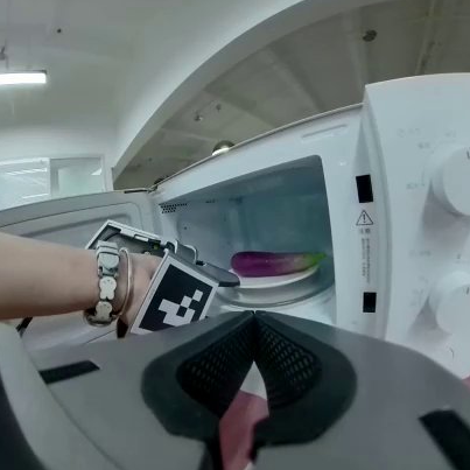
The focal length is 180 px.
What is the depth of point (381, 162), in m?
0.100
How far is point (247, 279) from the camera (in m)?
0.295
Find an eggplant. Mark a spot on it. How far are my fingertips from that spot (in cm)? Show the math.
Where the fingertips would meet: at (247, 311), depth ≈ 10.7 cm
Eggplant: at (247, 262), depth ≈ 31.2 cm
Forward = object depth - fingertip depth = 31.2 - 10.7 = 20.5 cm
Right of the fingertips ≈ -1.2 cm
Down from the fingertips ≈ 0.9 cm
Total distance = √(forward² + right² + down²) = √(20.5² + (-1.2)² + 0.9²) = 20.6 cm
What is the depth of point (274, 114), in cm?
366.7
